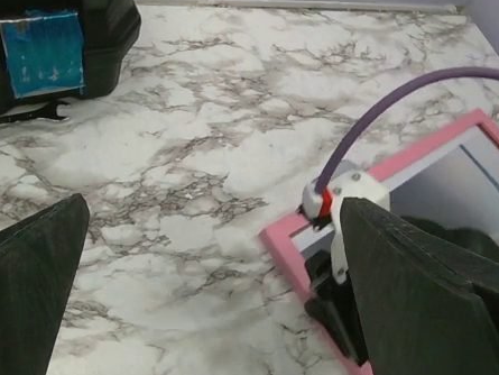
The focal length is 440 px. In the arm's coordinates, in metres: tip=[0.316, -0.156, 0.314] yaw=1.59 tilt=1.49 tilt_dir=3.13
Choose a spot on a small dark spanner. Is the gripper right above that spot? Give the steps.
Small dark spanner: pixel (46, 112)
Going straight down, the gripper lands at: (133, 363)
Offset right in the picture ~ -0.127 m
Offset up in the picture ~ 0.246 m
Picture right, in the arm's axes = (cos(yaw), sin(yaw)) = (cos(1.59), sin(1.59)) = (-0.019, 1.000)
Picture up, in the arm's axes = (-sin(yaw), cos(yaw)) = (-1.000, -0.019)
Move = offset right * picture right + offset up * picture up = -0.127 * (-0.019, 1.000) + 0.246 * (-1.000, -0.019) = (-0.244, -0.132) m
Goal = tip + move = (0.316, -0.156) + (-0.244, -0.132) = (0.072, -0.288) m
Distance to move = sqrt((-0.244)**2 + (-0.132)**2) = 0.277 m
Lined up (within 0.02 m)? 0.277 >= 0.02, so no
